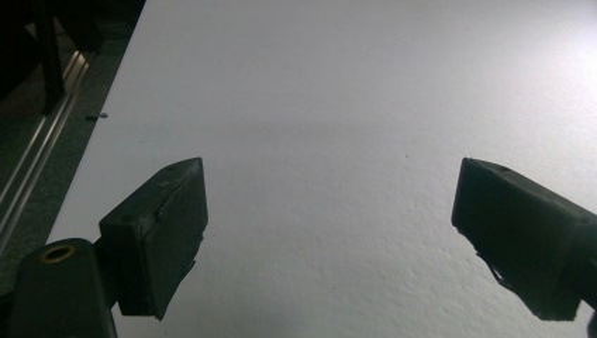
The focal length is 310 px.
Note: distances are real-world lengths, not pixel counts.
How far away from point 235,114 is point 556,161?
0.565ft

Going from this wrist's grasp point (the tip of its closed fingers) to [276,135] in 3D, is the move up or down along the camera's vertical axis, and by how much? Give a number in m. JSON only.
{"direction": "up", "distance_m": 0.020}

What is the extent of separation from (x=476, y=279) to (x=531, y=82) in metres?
0.144

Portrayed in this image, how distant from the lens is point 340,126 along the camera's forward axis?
169 millimetres

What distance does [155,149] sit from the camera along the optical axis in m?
0.157

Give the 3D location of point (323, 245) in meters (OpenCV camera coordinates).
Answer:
(0.010, 0.033, 0.131)

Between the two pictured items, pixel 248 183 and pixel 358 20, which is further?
pixel 358 20

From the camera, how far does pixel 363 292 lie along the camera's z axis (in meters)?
0.121

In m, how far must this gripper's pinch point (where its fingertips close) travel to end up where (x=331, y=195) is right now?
0.035

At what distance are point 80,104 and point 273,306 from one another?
127.8 centimetres

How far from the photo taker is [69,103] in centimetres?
108.5

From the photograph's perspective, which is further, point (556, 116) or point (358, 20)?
point (358, 20)

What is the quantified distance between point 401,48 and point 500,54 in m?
0.069

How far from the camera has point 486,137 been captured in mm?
167

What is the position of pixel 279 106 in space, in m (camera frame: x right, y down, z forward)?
(-0.011, -0.036, 0.176)

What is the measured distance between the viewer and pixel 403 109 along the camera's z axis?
177 mm

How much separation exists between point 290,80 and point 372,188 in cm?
8.5

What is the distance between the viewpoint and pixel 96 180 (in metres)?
0.146

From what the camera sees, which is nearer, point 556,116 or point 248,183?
point 248,183

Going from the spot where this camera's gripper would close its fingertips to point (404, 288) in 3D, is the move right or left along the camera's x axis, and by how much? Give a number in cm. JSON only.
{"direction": "right", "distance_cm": 3.3}

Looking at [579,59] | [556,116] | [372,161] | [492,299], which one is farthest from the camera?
[579,59]

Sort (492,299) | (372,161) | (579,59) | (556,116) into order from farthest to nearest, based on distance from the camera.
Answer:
(579,59), (556,116), (372,161), (492,299)

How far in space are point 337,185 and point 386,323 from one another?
62 millimetres

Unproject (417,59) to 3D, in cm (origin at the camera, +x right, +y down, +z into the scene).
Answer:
(7.9, -7.3, 20.2)

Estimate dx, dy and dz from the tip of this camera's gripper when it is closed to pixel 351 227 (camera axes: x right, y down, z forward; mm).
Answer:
(14, 24, 24)

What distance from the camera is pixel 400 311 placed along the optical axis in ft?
0.385

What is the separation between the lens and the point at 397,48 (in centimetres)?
20.9
